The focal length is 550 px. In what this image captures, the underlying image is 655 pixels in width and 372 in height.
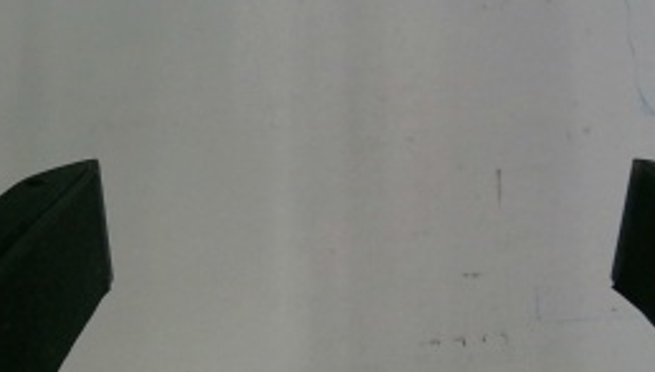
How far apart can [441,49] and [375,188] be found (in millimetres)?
67

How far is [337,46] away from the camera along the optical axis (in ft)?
0.770

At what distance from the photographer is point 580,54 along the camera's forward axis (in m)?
0.238

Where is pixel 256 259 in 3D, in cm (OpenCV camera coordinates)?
(-3.0, 3.1, 23.4)

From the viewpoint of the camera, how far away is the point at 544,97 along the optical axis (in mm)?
238

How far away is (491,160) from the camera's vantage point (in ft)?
0.778

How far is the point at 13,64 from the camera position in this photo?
0.754 feet

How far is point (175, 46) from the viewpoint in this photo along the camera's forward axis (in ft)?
0.762

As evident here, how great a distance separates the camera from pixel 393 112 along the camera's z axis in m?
0.236

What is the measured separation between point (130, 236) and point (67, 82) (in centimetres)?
7.2

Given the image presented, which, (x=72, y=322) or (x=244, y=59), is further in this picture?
(x=244, y=59)

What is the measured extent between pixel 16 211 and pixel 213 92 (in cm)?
16.3

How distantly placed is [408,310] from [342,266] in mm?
33

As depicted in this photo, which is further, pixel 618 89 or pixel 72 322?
pixel 618 89

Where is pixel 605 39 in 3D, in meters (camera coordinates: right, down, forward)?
(0.121, -0.064, 0.239)

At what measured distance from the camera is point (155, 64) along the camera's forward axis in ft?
0.761
